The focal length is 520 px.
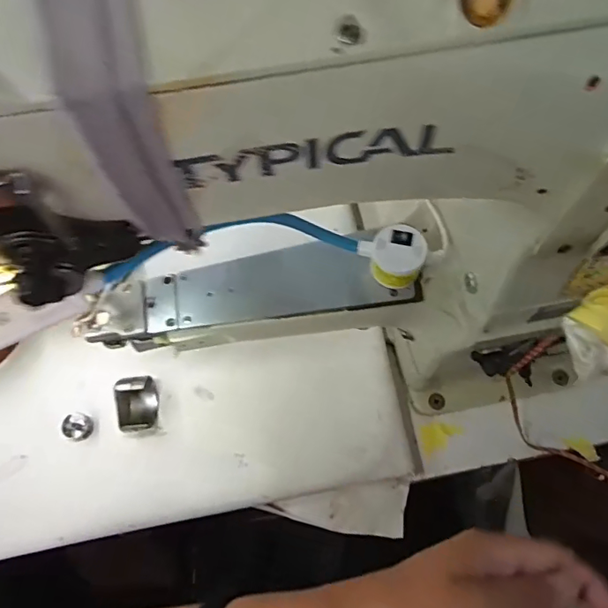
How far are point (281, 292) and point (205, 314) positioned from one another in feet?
0.18

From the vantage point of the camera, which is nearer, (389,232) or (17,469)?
(389,232)

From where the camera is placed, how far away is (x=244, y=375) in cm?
49.0

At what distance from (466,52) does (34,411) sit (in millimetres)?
477

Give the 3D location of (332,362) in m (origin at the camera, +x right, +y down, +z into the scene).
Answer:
(0.027, 0.055, 0.491)

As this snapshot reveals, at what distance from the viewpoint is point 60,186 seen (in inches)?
7.38

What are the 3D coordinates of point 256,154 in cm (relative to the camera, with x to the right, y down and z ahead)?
(-1.7, -5.4, 18.7)

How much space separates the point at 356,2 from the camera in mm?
155

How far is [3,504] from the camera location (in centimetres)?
45.7

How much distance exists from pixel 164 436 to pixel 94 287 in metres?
0.25

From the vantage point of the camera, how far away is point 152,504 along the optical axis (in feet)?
1.49

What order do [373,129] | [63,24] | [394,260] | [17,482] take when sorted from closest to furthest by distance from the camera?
[63,24] < [373,129] < [394,260] < [17,482]

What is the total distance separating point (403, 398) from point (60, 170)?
38.7 centimetres

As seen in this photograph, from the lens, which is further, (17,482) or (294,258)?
(17,482)

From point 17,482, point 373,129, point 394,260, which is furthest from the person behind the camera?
point 17,482

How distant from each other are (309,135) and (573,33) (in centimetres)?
9.1

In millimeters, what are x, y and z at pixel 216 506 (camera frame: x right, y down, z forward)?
(-74, 172, 453)

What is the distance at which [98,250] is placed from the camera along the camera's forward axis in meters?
0.21

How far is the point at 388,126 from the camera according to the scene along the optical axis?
0.18 m

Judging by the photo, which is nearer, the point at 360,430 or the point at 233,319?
the point at 233,319

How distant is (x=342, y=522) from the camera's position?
46.9cm

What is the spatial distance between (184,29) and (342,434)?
1.265 feet

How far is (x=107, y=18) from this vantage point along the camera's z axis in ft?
0.49
